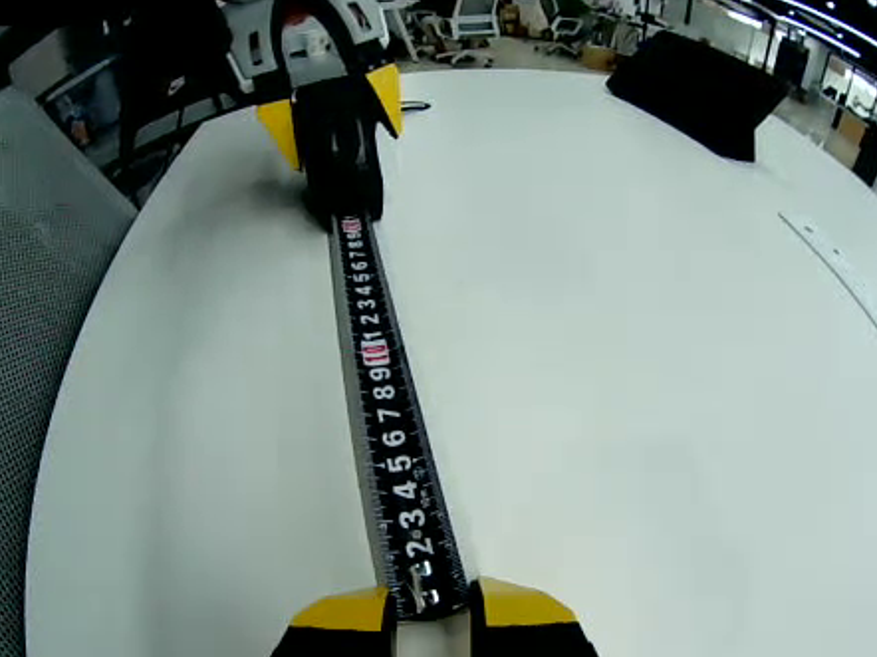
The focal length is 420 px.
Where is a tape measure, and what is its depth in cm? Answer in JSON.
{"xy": [419, 564], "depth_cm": 11.5}
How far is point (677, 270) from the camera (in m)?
0.210
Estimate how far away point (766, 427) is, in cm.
14.8
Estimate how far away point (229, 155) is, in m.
0.348
